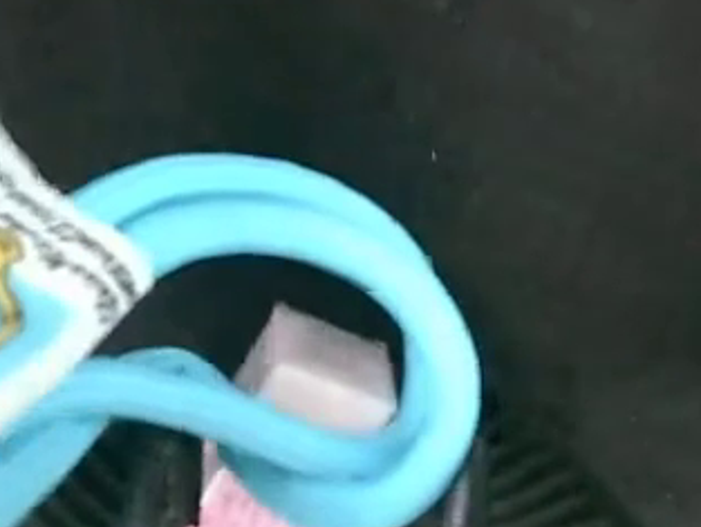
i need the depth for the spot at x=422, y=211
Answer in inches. 5 inches
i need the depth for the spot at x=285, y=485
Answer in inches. 5 inches
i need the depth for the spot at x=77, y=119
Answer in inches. 5 inches
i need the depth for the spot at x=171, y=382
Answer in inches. 4 inches
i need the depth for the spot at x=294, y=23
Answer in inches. 4 inches
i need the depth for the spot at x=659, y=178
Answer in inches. 5 inches
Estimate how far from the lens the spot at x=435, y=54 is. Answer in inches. 5 inches
